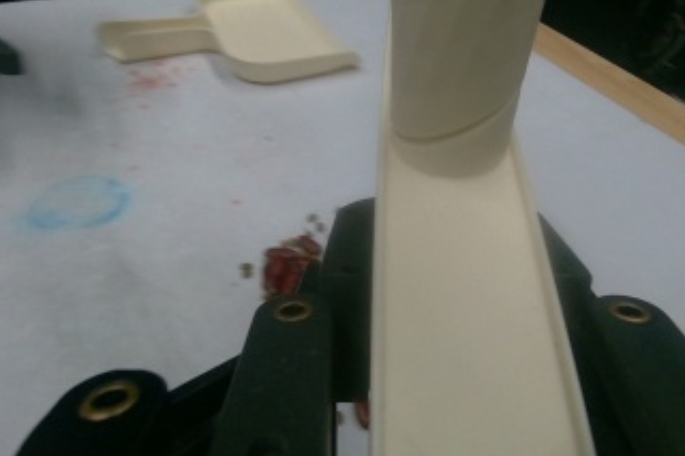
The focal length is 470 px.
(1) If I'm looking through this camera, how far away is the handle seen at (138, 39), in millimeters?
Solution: roughly 359 millimeters
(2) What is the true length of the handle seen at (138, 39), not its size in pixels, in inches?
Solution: roughly 3.4 inches
